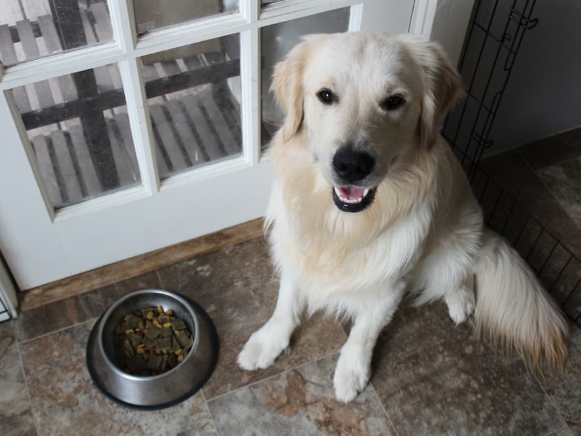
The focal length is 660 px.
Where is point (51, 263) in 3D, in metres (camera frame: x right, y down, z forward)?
(-0.70, 0.13, 1.95)

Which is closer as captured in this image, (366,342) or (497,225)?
(366,342)

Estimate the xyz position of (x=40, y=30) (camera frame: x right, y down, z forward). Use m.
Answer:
(-0.54, -0.40, 1.43)

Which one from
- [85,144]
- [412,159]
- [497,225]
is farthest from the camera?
[497,225]

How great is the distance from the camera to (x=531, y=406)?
6.04ft

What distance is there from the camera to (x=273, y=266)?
6.90ft

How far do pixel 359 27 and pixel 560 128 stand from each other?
1123mm

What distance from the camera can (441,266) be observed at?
1.82 meters

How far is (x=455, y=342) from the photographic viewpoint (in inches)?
77.4

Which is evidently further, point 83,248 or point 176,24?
point 83,248

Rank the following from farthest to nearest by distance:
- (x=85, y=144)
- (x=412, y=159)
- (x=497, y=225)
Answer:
1. (x=497, y=225)
2. (x=85, y=144)
3. (x=412, y=159)

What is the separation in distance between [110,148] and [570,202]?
5.11ft

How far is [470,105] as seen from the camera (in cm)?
217

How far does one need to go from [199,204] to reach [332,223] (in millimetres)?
596

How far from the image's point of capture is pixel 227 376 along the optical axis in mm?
1860

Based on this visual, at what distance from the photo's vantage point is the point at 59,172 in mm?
1786

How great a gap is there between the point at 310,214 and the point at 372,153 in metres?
0.32

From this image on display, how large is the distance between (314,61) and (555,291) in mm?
1200

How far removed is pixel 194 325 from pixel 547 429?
3.29 feet

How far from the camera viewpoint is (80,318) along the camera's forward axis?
6.47 feet

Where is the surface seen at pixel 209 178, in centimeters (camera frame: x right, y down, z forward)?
(-24, -12, 195)

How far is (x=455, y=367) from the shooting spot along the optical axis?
1916 mm

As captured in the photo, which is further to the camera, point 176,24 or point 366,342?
point 366,342
